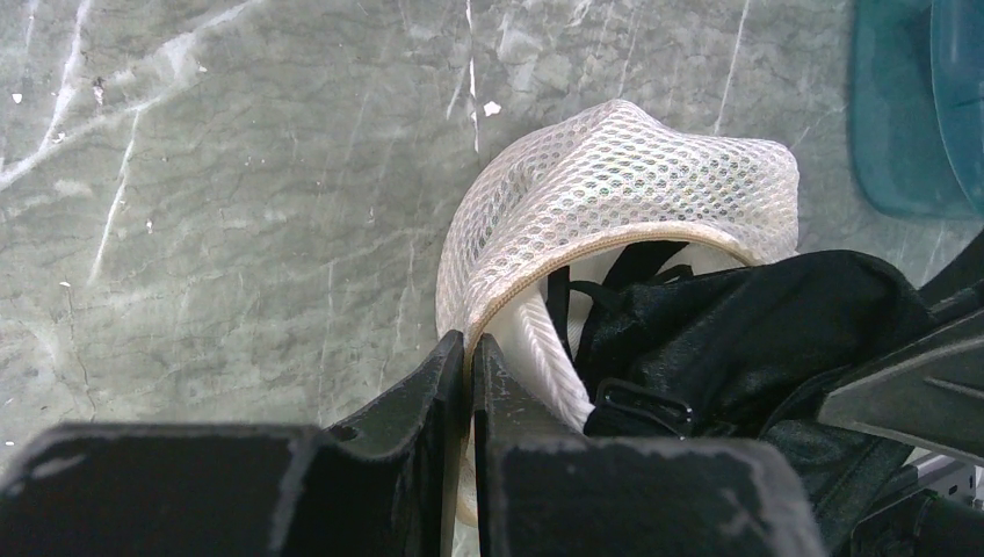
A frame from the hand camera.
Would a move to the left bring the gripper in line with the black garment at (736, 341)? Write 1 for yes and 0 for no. 0
